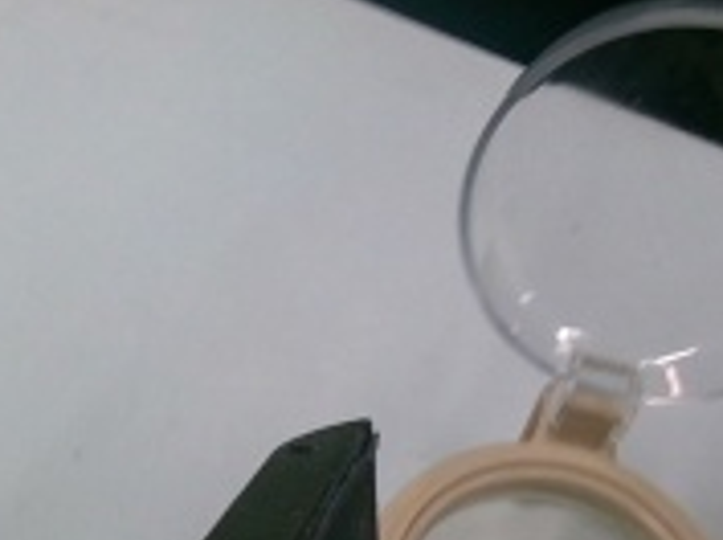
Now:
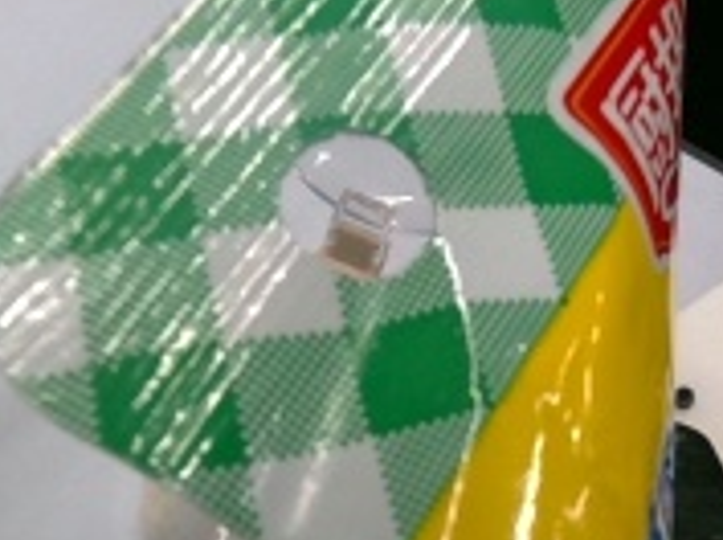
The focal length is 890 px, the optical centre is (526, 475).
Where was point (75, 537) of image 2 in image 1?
out of view
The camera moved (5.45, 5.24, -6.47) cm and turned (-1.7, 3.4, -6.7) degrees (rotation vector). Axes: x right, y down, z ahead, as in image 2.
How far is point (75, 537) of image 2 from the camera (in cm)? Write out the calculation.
Match in image 1: out of view, so can't triangulate
Depth by eye ≈ 28.9 cm
